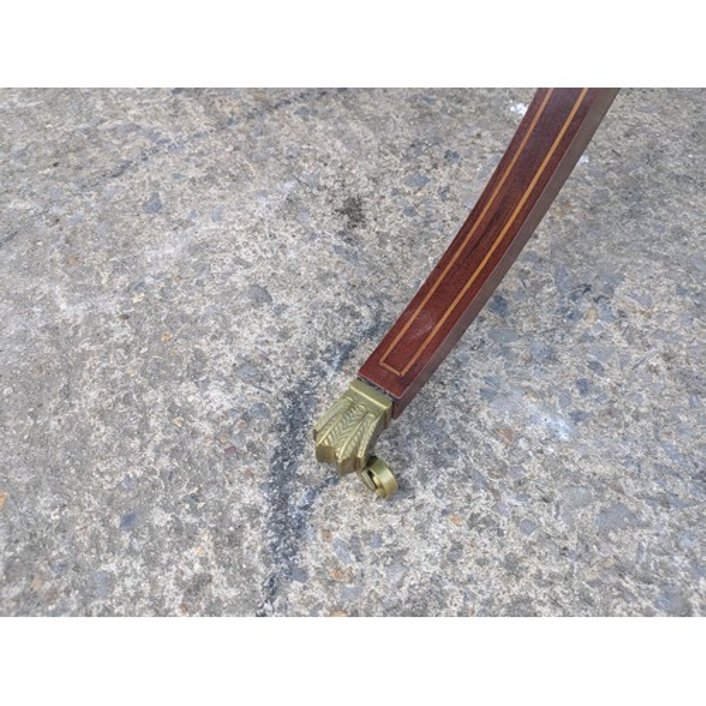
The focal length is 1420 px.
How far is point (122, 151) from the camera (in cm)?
104.6
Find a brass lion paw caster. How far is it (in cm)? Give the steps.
Location: (356, 437)
Edges: (350, 383), (376, 494)
Apparent size = √((376 − 350)² + (494 − 383)²) = 114 px
Actual size ≈ 6.8 cm
Depth = focal length × actual size ÷ apparent size = 1420 × 6.8 ÷ 114 = 84.7 cm
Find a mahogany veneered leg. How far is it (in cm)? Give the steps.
Location: (465, 273)
Edges: (338, 462), (589, 89)
Apparent size = √((589 − 338)² + (462 − 89)²) = 450 px
Actual size ≈ 27.3 cm
Depth = focal length × actual size ÷ apparent size = 1420 × 27.3 ÷ 450 = 86.1 cm
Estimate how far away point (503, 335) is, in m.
0.93
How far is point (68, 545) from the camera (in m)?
0.84
